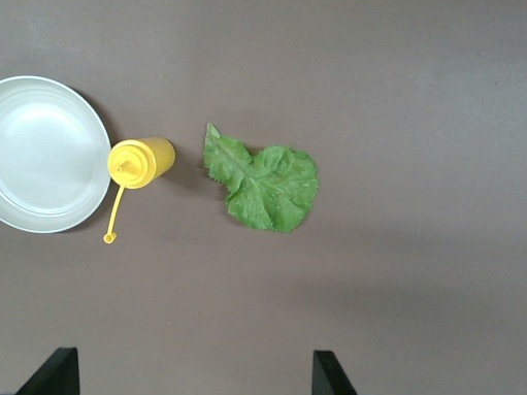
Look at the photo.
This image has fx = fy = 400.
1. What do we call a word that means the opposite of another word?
A word that means the opposite of another is called an antonym.
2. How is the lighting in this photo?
The lighting is fairly soft and even, with faint shadows beside the objects.
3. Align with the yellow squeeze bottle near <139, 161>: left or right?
left
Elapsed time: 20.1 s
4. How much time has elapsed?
20.1 s
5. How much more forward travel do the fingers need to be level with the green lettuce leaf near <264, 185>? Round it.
36 centimetres
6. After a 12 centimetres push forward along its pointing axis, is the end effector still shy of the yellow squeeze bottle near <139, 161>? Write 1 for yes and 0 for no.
1
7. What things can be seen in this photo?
A white plate, a yellow squeeze bottle and a green leaf are on a grey-brown surface, with two black gripper tips at the bottom edge.
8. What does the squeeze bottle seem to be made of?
Plastic
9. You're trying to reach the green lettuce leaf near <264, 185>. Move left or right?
right
